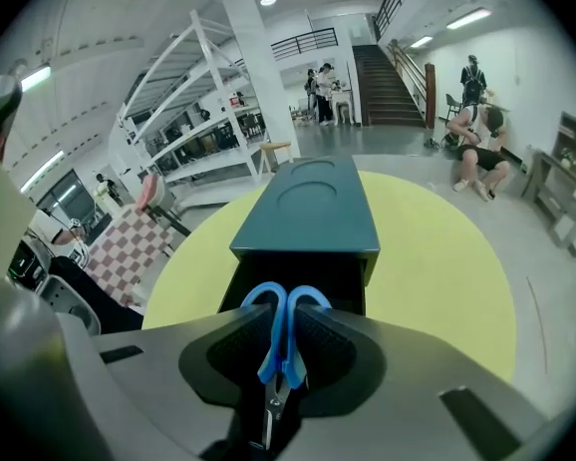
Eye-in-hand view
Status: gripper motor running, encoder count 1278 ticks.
Prompt: Give the depth of the spot at column 409, row 124 relative to the camera. (in millimetres) Tell me briefly.
Response: Roughly 2040mm from the viewpoint.

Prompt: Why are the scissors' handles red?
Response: The scissors' handles are actually blue, not red.

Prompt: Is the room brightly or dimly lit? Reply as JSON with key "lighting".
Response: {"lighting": "bright"}

Prompt: Find the depth of the spot at column 420, row 266. (in millimetres) Tell me briefly.
Response: Roughly 151mm from the viewpoint.

Prompt: is the camera less than 340mm away from the spot located at column 310, row 212
Response: yes

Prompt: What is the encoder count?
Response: The encoder count is 1278 ticks.

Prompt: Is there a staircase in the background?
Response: Yes, there is.

